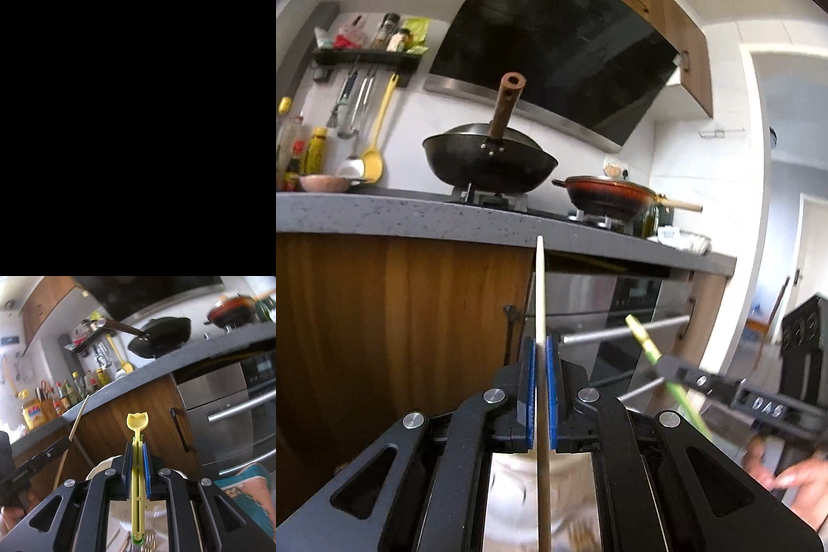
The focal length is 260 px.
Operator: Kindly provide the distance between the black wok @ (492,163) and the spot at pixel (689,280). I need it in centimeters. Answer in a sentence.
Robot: In the real scene, the black wok @ (492,163) and the spot at pixel (689,280) are separated by 68.5 cm, point to point.
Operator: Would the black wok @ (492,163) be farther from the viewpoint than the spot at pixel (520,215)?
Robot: yes
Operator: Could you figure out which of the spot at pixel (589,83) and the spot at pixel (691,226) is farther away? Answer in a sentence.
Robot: Between the spot at pixel (589,83) and the spot at pixel (691,226), the object deeper in the scene is the spot at pixel (691,226).
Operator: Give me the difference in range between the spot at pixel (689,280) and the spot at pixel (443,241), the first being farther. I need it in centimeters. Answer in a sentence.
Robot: Depth-wise, the spot at pixel (689,280) exceeds the spot at pixel (443,241) by 45.3 cm.
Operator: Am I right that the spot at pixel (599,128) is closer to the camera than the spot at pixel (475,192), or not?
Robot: no
